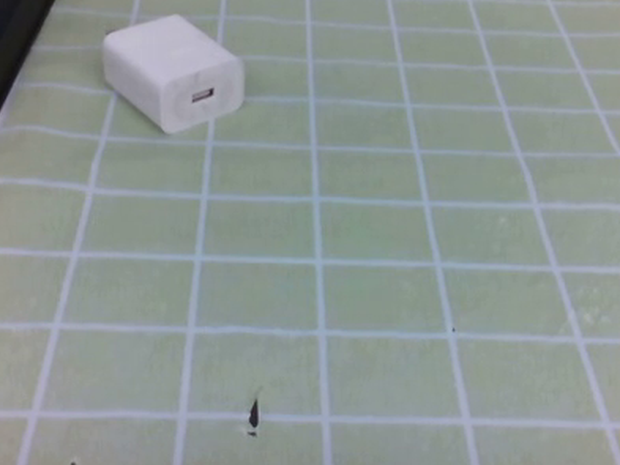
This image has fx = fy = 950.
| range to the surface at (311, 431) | 32 cm |
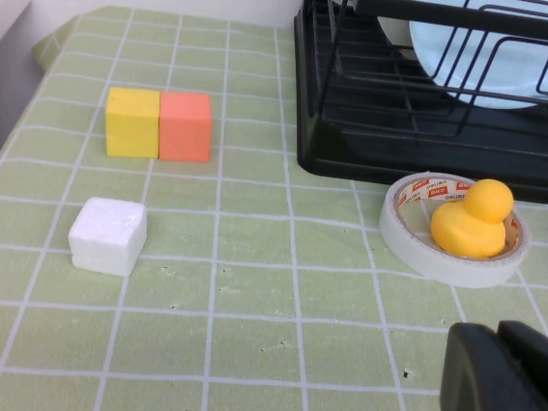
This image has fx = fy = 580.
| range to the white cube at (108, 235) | 33 cm |
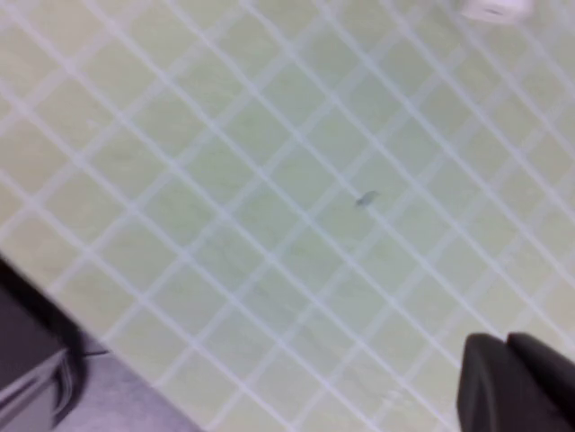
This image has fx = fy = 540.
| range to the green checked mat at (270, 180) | 40 cm |
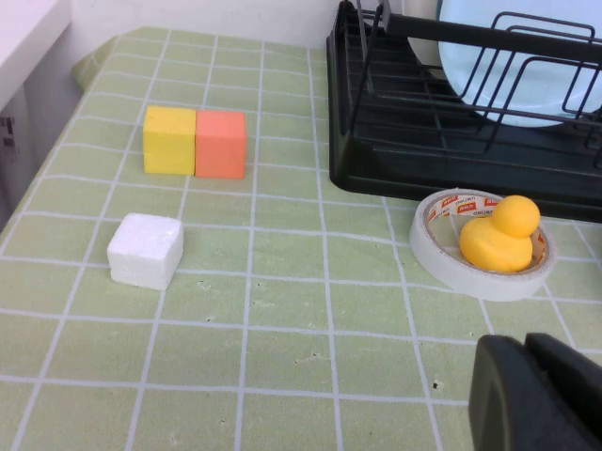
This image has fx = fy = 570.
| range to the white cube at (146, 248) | 33 cm |
